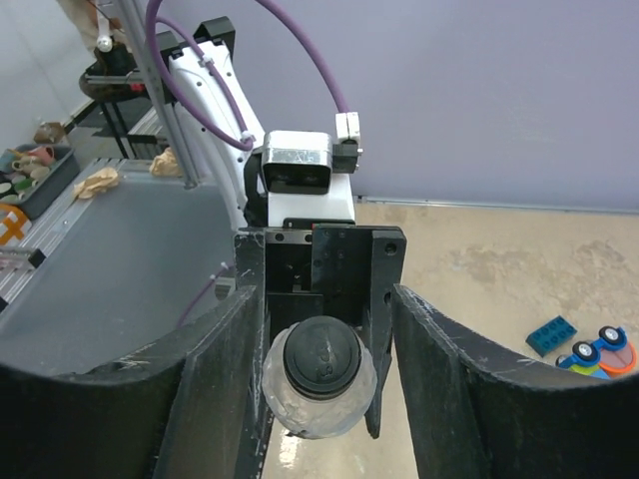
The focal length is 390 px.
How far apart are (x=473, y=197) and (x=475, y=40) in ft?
1.04

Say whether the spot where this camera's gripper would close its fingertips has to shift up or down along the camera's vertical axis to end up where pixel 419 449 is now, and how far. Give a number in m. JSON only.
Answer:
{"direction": "down", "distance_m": 0.031}

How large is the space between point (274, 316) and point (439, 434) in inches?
8.29

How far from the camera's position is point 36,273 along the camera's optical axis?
28.37 inches

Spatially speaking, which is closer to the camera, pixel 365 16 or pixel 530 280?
pixel 365 16

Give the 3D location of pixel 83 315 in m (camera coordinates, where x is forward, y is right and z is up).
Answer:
(0.649, -0.407, -0.117)

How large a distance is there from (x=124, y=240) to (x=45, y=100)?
2.47 meters

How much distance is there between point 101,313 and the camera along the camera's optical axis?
649 mm

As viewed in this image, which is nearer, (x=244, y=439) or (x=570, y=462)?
(x=570, y=462)

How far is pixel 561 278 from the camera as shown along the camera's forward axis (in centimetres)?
64.3

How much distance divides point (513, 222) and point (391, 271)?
23.04 inches

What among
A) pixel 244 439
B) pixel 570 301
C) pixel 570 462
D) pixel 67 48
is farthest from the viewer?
pixel 67 48

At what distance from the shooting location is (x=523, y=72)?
24.74 inches

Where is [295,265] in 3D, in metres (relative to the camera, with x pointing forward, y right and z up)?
(0.273, -0.022, -0.014)

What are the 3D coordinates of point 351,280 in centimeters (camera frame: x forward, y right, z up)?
(26.7, 1.7, -2.4)

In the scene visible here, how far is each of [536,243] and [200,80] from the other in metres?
0.61

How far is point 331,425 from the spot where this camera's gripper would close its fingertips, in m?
0.06

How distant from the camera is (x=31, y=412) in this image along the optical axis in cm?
4.3

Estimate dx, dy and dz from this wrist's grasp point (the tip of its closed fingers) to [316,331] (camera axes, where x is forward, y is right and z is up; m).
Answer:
(0.004, -0.003, -0.016)

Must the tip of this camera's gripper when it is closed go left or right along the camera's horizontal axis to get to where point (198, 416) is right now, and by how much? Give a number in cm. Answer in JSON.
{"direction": "left", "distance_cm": 2.6}

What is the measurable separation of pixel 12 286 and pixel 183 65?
1.910 feet

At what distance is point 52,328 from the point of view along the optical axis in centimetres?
63.6

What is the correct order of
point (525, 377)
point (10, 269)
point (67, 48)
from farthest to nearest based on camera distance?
point (67, 48) > point (10, 269) > point (525, 377)

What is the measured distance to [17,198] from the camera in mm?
2071

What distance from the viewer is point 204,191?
0.85m

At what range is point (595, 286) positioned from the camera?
628 millimetres

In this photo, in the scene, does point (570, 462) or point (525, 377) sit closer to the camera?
point (570, 462)
